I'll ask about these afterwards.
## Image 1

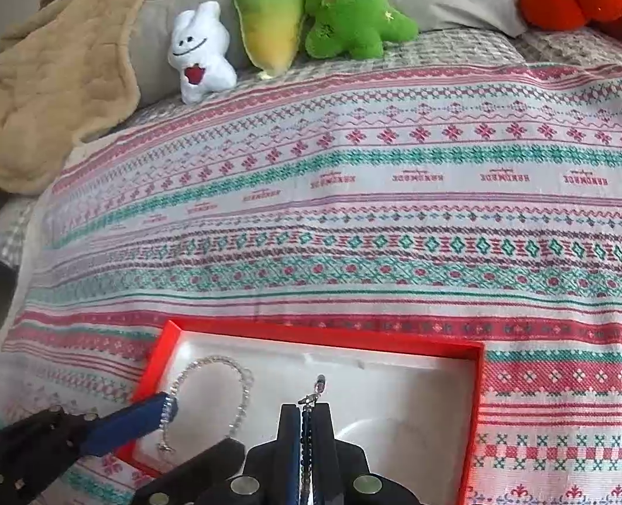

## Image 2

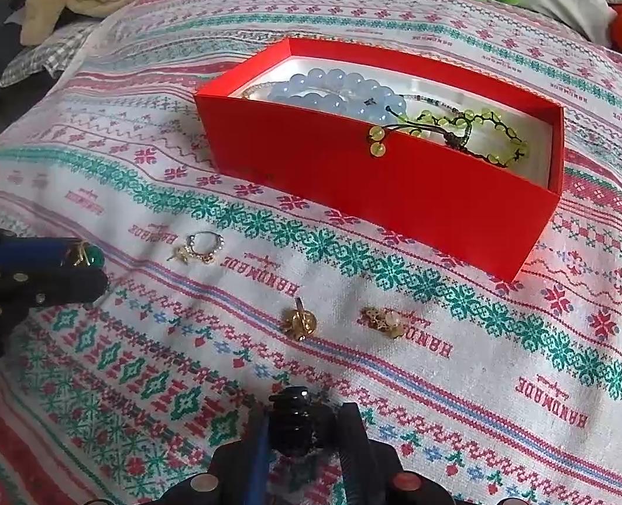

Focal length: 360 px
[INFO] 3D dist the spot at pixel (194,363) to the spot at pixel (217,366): 1.0 cm.
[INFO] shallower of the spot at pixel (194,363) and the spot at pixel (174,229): The spot at pixel (194,363).
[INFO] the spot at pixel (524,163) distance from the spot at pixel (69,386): 23.7 cm.
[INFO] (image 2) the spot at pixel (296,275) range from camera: 16.4 cm.
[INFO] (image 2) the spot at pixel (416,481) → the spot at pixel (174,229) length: 17.0 cm.
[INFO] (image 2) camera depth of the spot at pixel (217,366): 13.8 cm.
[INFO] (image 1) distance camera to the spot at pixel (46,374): 27.8 cm.
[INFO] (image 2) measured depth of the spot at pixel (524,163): 14.9 cm.
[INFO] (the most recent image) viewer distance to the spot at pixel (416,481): 7.0 cm.
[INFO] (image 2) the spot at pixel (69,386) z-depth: 12.9 cm.
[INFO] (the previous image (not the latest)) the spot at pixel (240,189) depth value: 35.8 cm.
